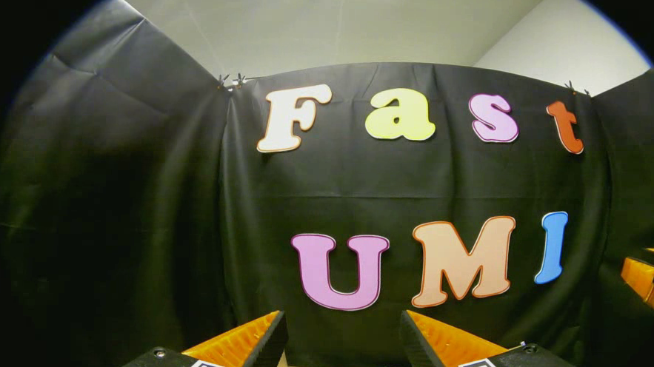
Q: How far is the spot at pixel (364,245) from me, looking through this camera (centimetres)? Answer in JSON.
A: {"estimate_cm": 67.5}
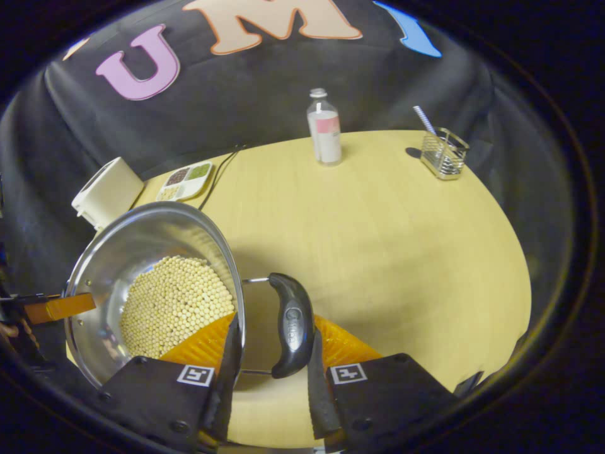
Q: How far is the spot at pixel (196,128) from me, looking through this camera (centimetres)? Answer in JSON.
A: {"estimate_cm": 47.7}
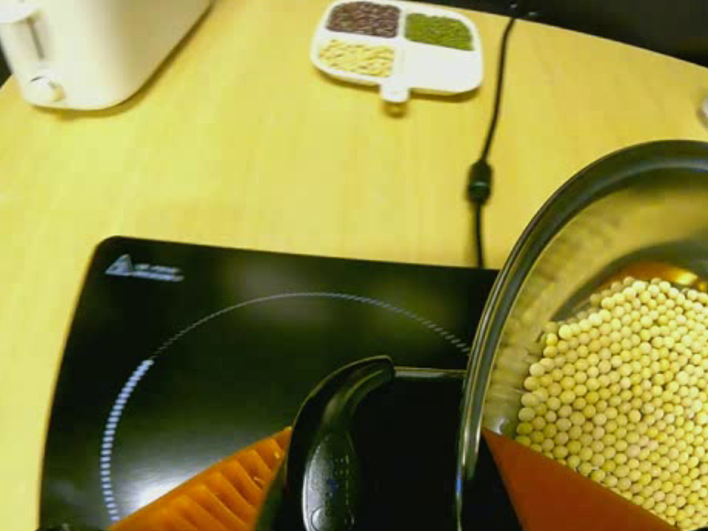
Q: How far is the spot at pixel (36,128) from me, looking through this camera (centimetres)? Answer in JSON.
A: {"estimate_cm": 33.3}
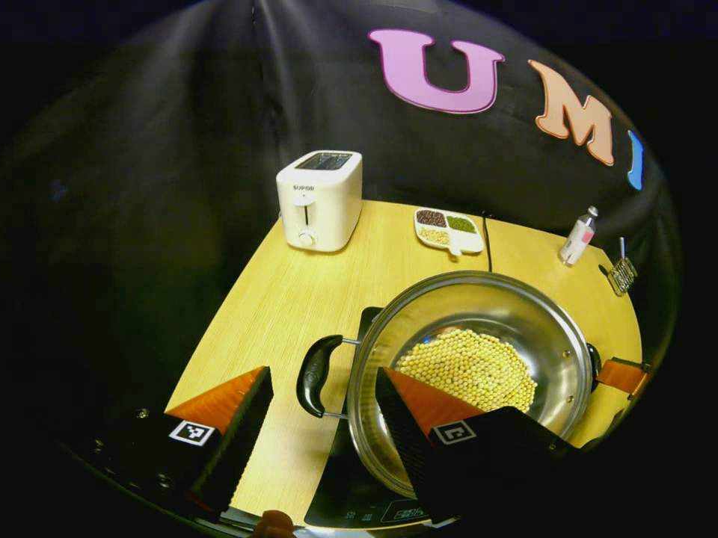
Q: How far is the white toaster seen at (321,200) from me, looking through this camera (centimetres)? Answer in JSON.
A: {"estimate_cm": 37.0}
